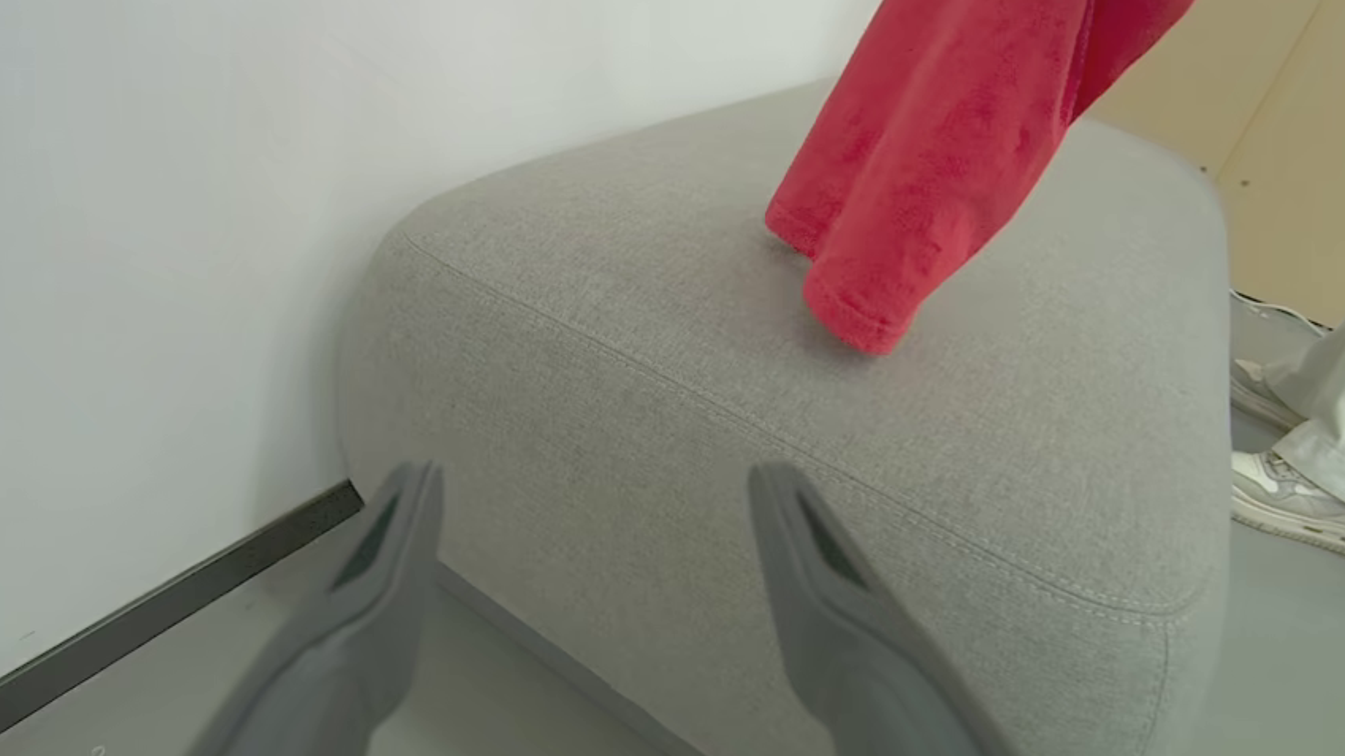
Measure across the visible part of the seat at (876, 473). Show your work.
Real span ≈ 57.2 cm
Edge pixels: (346, 473), (1228, 473)
Span in the image = 1228 − 346 = 882 px
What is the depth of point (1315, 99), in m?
1.55
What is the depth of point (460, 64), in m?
0.57
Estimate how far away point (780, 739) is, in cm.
42.9
